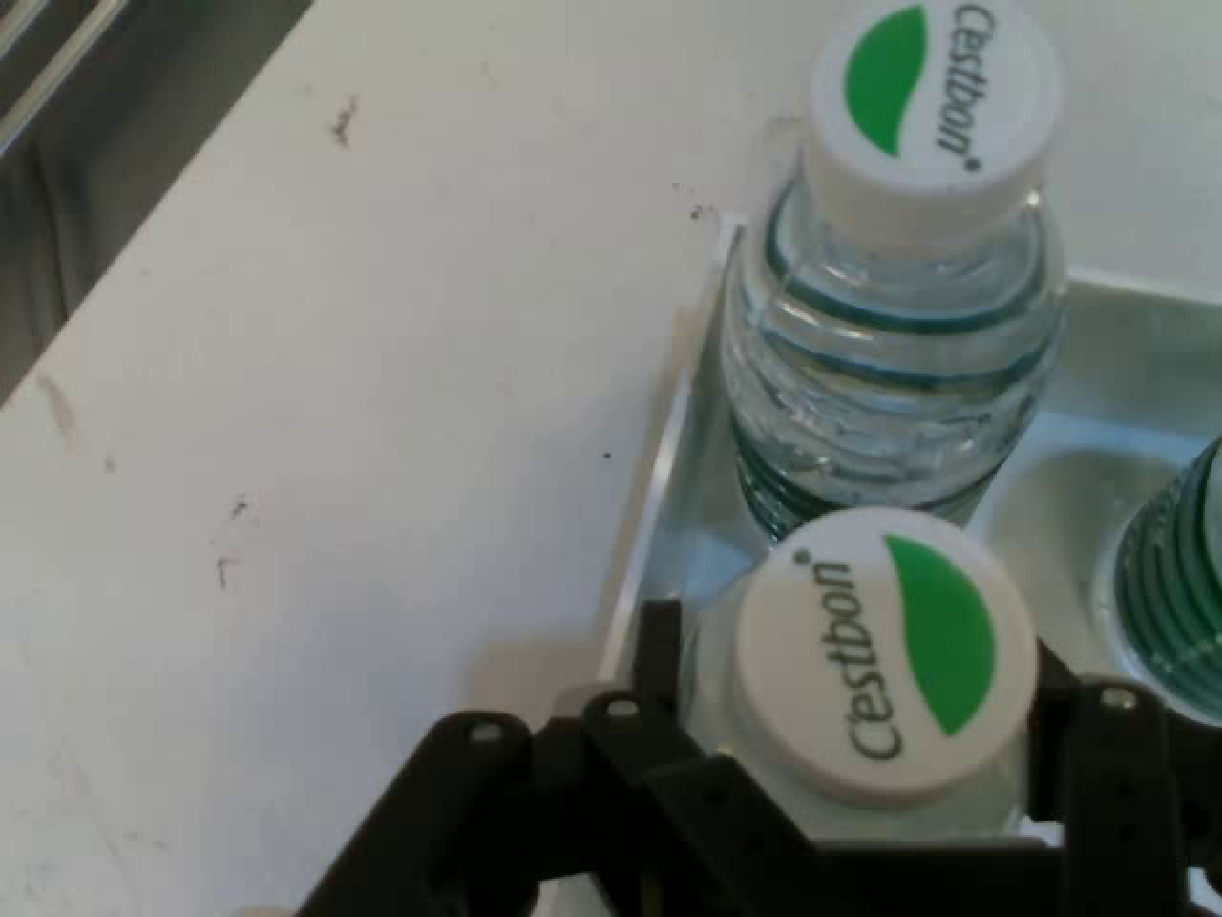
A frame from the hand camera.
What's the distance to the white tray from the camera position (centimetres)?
29.7 cm
